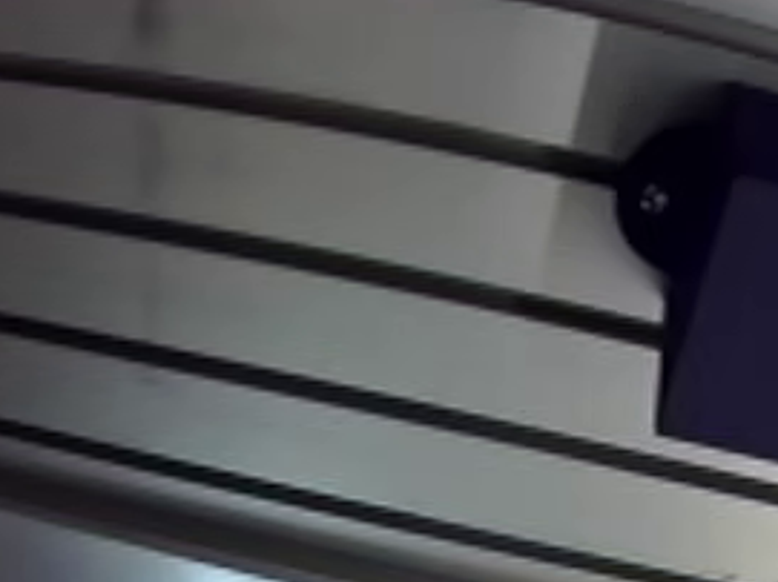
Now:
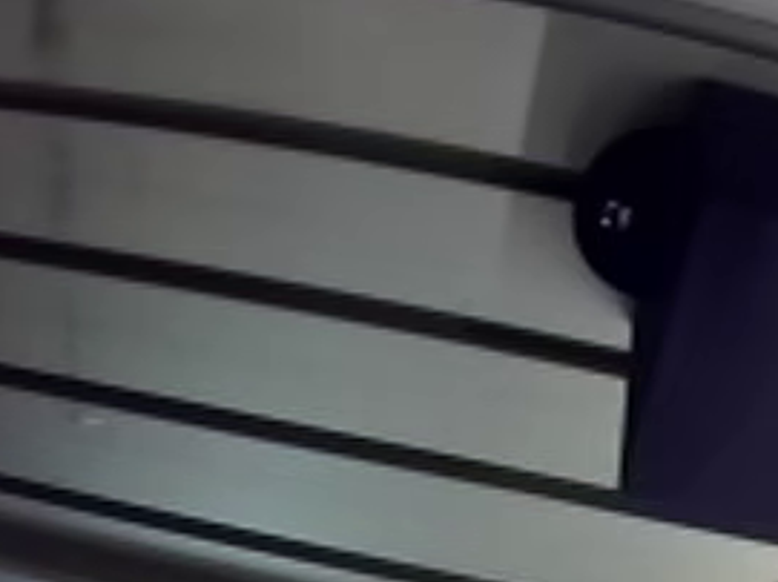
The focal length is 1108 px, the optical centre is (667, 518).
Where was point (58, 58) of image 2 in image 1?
[159, 49]
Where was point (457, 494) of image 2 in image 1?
[501, 456]
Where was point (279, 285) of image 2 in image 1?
[347, 260]
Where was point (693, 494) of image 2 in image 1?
[720, 436]
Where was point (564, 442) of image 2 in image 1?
[603, 409]
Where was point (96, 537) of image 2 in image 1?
[158, 497]
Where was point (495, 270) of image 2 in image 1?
[544, 249]
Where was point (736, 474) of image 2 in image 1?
[758, 418]
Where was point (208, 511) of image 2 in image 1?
[267, 471]
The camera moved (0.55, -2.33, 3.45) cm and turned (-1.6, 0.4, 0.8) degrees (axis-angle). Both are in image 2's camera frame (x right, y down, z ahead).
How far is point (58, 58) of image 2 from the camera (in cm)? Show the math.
In image 1: (159, 49)
Lens distortion: too large to triangulate
Depth by eye: about 24.0 cm
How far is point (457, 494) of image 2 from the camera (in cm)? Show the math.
In image 1: (501, 456)
Lens distortion: small
With the camera's turn undone = (501, 456) rotated by (1.6, -0.4, -0.8) degrees = (492, 427)
Parallax in y = 427 - 494 = -67 px
Pixels from centre = 427 - 518 = -91 px
Depth = (focal length * move down - pixels from centre * move ahead) / parallax = (1108 * (-2.33) - (-91) * 3.45) / (-67) = (-2581.64 - (-313.95)) / (-67) = -2267.69 / (-67) = 33.8 cm
